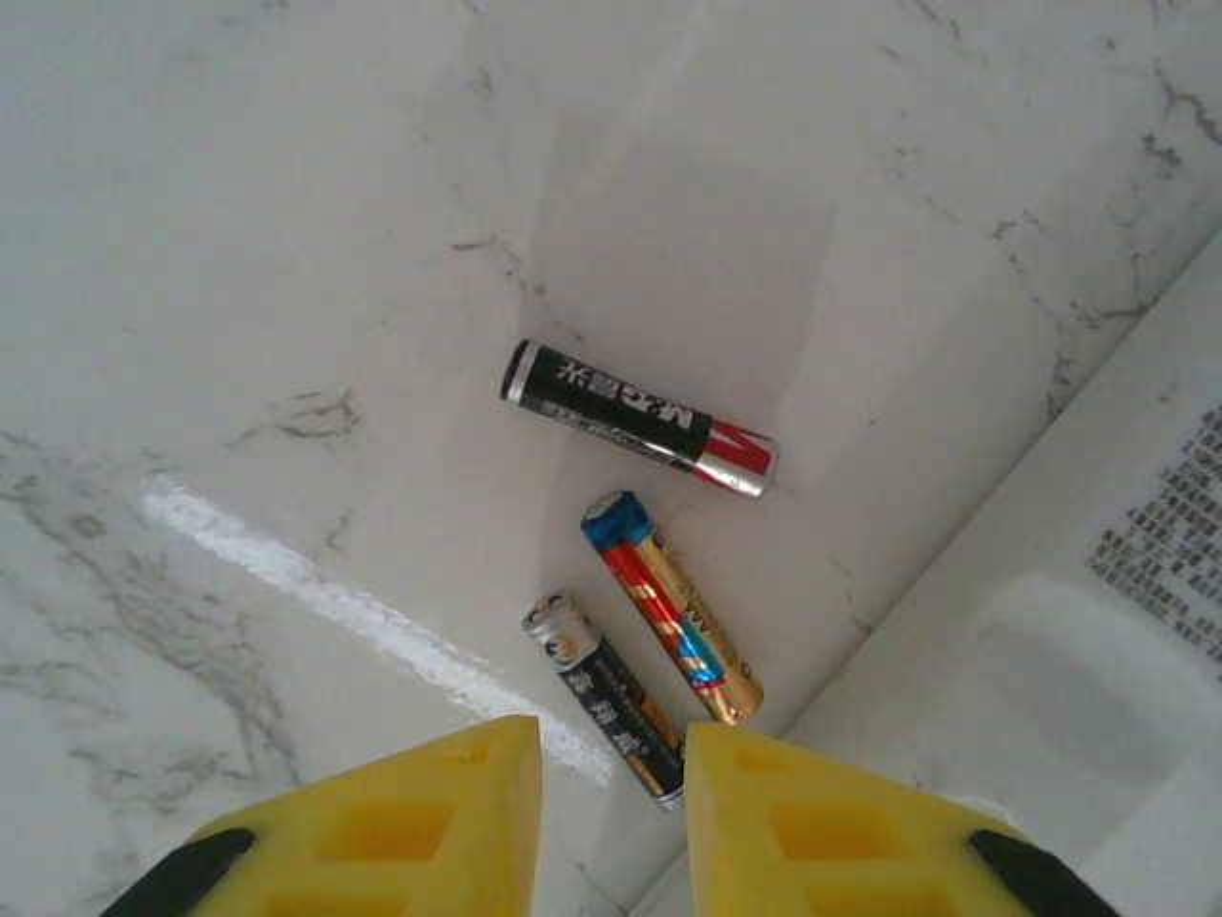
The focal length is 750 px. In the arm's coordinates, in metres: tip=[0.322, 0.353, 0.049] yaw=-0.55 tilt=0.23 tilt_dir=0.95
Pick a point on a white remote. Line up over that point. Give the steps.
White remote: pixel (1070, 574)
Spot straight below the gripper: (613, 650)
Gap right in the image ≈ 0.065 m
Gap up in the image ≈ 0.018 m
Image right, in the arm's axes = (cos(yaw), sin(yaw)) = (cos(-0.55), sin(-0.55)) = (0.853, -0.523)
Image up, in the arm's axes = (-sin(yaw), cos(yaw)) = (0.523, 0.853)
Move = gap right × image right + gap up × image up = 0.065 × (0.853, -0.523) + 0.018 × (0.523, 0.853) = (0.065, -0.019) m
New position = tip + move = (0.322, 0.353) + (0.065, -0.019) = (0.387, 0.334) m
Length of the move = √(0.065² + (-0.019)²) = 0.068 m
Lined up before moving (within 0.02 m)? 0.068 ≥ 0.02, so no
